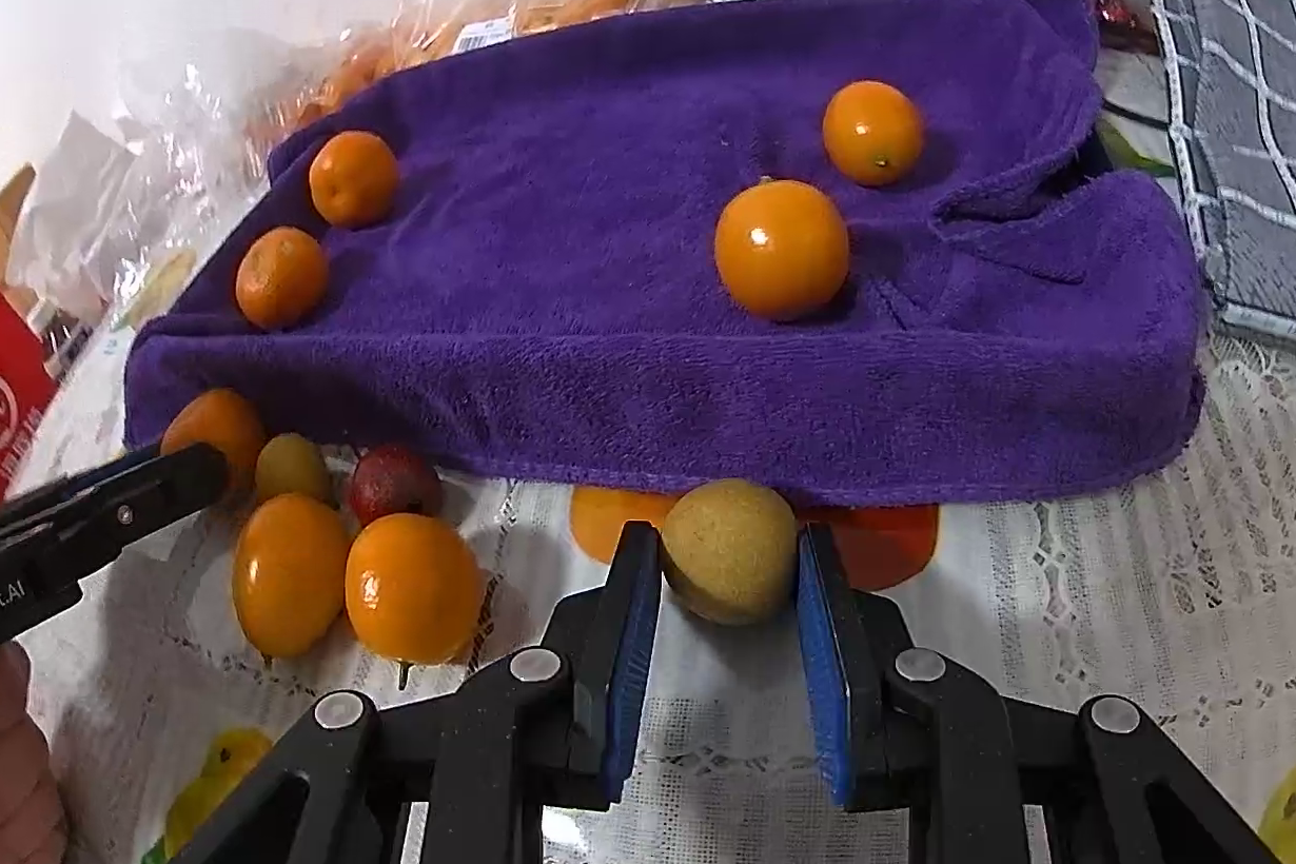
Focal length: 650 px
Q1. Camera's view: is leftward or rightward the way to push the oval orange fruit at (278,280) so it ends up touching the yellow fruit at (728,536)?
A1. rightward

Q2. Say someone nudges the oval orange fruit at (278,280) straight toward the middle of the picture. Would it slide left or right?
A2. right

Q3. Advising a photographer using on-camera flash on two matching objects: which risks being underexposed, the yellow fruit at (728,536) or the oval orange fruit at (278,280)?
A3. the oval orange fruit

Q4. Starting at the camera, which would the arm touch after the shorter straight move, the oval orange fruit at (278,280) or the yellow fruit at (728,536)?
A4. the yellow fruit

